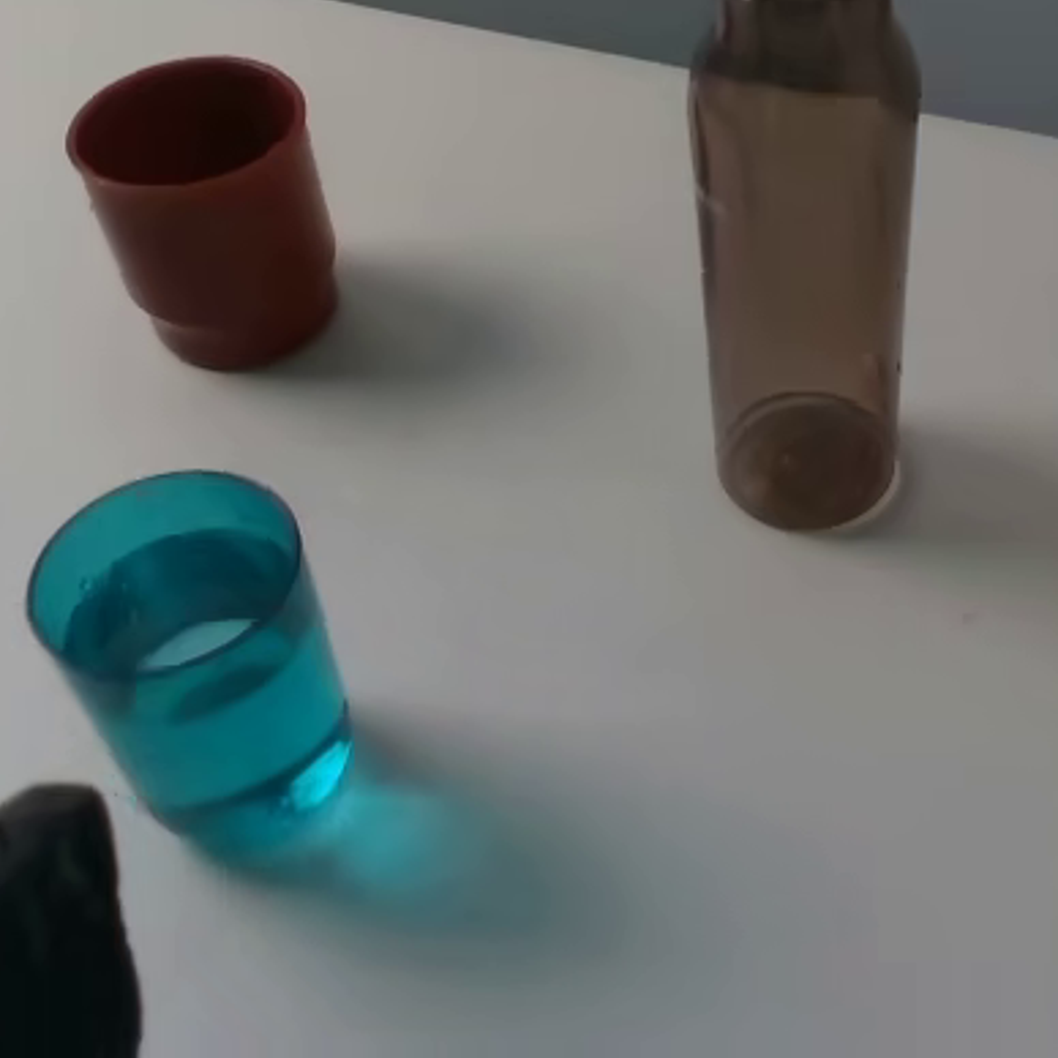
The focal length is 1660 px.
**Looking at the picture, what's the actual width of the red cup @ (208, 208) in centimeters? Return JSON.**
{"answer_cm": 7.5}

**I need the length of the red cup @ (208, 208). I need it in centimeters. Return JSON.**
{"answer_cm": 11.4}

**Can you tell me which is farther away, the bottle or the red cup @ (208, 208)? Return JSON.**
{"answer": "red cup"}

**How far into the scene is the teal cup @ (194, 663), counting from the camera in centimeters? Return JSON.**
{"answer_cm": 41.3}

